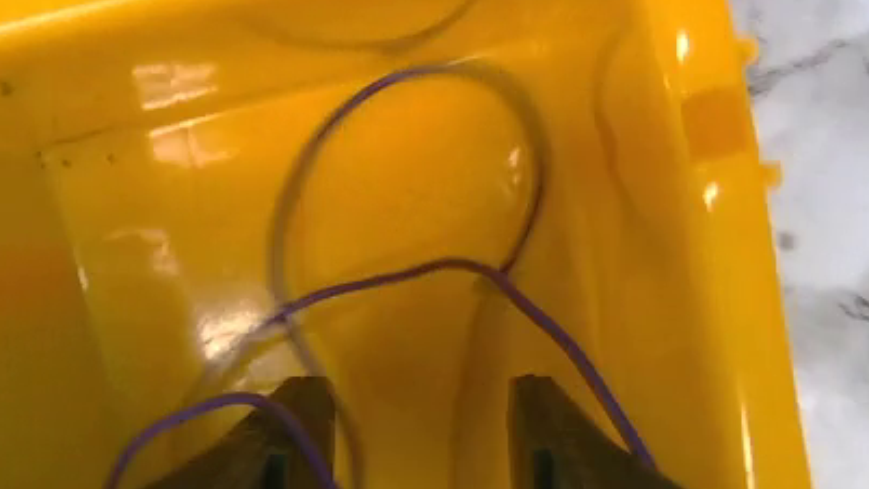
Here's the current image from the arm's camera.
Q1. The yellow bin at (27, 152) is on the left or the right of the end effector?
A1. Measured against the claw, the yellow bin at (27, 152) lies left.

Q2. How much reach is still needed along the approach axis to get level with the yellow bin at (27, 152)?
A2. Measured along the approach axis, the fingertips are short of the yellow bin at (27, 152) by 3.0 centimetres.

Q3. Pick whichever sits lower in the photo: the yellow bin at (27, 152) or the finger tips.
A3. In the photo, the finger tips appear lower than the yellow bin at (27, 152).

